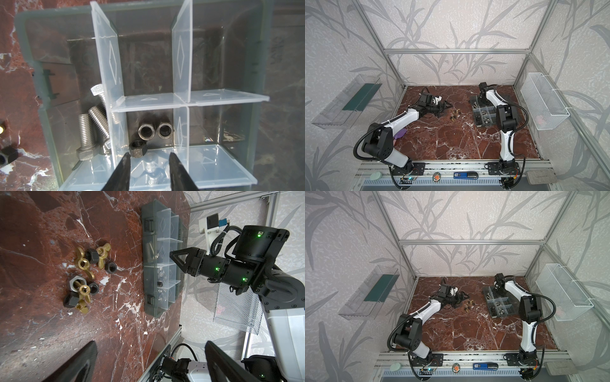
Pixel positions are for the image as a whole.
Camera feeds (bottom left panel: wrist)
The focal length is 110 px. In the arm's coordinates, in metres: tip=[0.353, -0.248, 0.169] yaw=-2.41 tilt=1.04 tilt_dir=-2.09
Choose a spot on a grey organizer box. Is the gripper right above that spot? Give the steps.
Grey organizer box: at (148, 273)
Spot straight below the gripper: (71, 309)
Gap right in the image ≈ 0.187 m
Gap up in the image ≈ 0.042 m
Image right, in the arm's axes = (cos(yaw), sin(yaw)) = (cos(-2.41), sin(-2.41)) = (-0.744, -0.668)
Image up, in the arm's axes = (-sin(yaw), cos(yaw)) = (0.668, -0.744)
Move = gap right * image right + gap up * image up = 0.187 * (-0.744, -0.668) + 0.042 * (0.668, -0.744) = (-0.111, -0.156) m
New position = tip + move = (0.353, -0.248) + (-0.111, -0.156) = (0.242, -0.404) m
Length of the move = sqrt((-0.111)^2 + (-0.156)^2) = 0.191 m
Lined up (within 0.02 m)? 0.191 >= 0.02, so no
